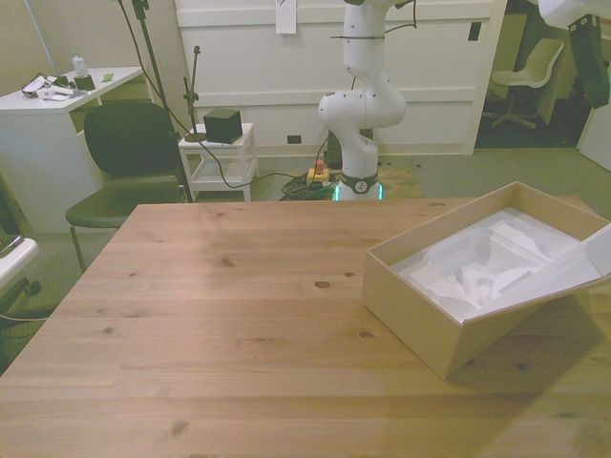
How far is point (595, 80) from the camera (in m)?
0.428
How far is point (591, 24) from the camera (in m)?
0.423
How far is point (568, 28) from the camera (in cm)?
44.5
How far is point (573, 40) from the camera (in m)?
0.441
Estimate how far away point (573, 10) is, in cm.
41.3
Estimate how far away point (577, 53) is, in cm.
44.0
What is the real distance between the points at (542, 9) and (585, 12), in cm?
4.3
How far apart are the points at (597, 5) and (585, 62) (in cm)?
5.9
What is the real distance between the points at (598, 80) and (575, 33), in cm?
6.2
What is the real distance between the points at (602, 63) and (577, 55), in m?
0.029
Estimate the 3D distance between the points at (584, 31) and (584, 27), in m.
0.005
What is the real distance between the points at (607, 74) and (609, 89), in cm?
1.7
